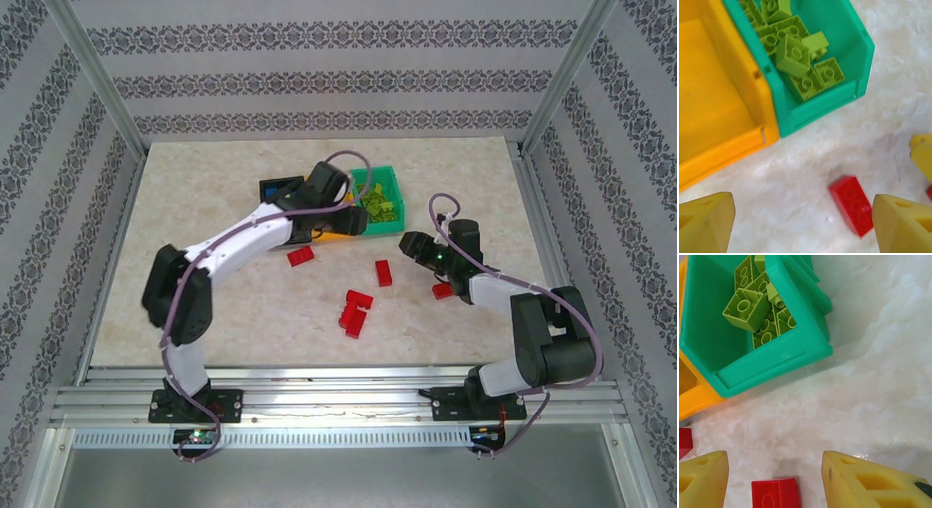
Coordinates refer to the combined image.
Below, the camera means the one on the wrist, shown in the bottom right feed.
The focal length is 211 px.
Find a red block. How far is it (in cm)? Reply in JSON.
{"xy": [775, 493], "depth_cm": 15.5}
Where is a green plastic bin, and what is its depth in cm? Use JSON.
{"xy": [764, 364], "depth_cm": 17.1}
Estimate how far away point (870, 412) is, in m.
0.143
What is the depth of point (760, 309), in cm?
19.0
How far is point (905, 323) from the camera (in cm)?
14.0
